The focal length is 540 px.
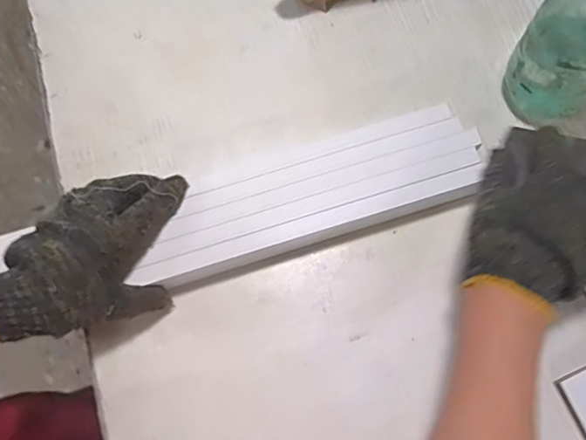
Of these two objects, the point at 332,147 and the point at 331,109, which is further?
the point at 331,109

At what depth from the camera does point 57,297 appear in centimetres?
39.2

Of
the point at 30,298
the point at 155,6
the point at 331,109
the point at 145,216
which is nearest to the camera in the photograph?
the point at 30,298

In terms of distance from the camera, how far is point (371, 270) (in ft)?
1.57

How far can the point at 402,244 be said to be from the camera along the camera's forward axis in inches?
19.10

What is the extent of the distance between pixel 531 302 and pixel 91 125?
0.43m

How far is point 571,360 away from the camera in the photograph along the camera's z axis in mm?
447

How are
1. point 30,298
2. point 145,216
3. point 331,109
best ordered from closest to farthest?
point 30,298, point 145,216, point 331,109

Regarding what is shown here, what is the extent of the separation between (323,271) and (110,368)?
0.653 ft

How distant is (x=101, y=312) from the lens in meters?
0.42

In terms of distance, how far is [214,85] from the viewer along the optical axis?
542 mm

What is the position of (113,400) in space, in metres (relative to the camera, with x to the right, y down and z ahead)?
(-0.149, 0.150, 0.456)

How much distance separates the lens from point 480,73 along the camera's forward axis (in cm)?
53.2

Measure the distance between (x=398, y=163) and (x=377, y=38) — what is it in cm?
15.6

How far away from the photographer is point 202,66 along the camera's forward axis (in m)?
0.55

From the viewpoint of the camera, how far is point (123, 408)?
454 millimetres

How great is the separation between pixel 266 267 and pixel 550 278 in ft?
0.77

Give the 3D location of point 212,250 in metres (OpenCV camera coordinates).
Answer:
(-0.067, 0.025, 0.450)

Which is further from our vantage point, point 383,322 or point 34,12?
point 34,12

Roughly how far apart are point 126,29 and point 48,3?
0.280 feet

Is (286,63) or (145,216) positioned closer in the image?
(145,216)

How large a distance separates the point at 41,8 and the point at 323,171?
352 millimetres

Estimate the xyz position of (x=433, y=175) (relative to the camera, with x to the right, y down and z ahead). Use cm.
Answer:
(12.1, -3.8, 45.9)
